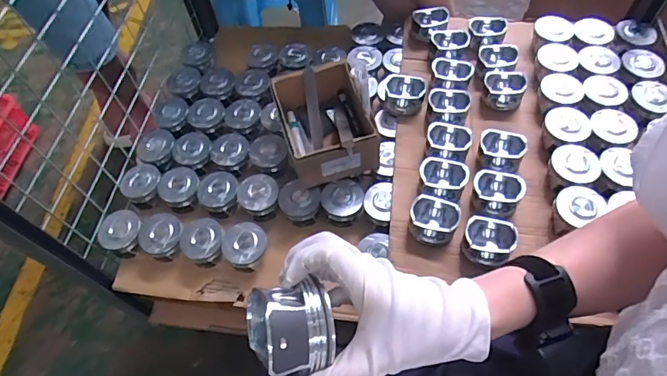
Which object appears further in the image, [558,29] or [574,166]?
[558,29]

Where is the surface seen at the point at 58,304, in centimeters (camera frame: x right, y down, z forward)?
(-69.9, 29.5, 114.7)

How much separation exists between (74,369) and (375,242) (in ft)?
2.720

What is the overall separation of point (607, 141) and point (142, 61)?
53.29 inches

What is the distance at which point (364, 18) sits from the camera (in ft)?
5.199

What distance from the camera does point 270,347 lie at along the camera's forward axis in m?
0.307

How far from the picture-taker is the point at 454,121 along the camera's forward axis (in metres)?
0.821

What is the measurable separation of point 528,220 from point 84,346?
1051 mm

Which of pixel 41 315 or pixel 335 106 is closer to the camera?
pixel 335 106

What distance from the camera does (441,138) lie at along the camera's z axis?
796 millimetres

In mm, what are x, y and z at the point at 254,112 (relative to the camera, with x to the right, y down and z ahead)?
(-156, -149, 893)

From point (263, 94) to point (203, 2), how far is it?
0.279m

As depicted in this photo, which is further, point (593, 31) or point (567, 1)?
point (567, 1)

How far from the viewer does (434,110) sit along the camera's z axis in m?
0.821

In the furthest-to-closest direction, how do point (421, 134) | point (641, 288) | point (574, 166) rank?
point (421, 134), point (574, 166), point (641, 288)

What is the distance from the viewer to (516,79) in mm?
834

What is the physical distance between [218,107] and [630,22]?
32.76 inches

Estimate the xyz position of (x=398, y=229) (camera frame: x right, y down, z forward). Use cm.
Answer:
(10.7, 6.8, 74.0)

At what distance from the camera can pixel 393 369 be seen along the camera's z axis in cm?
31.7

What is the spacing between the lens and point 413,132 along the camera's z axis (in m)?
0.839

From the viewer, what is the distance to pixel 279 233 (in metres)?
0.803

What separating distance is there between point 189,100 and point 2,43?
1.012 metres

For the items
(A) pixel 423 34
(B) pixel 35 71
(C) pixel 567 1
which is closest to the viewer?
(A) pixel 423 34
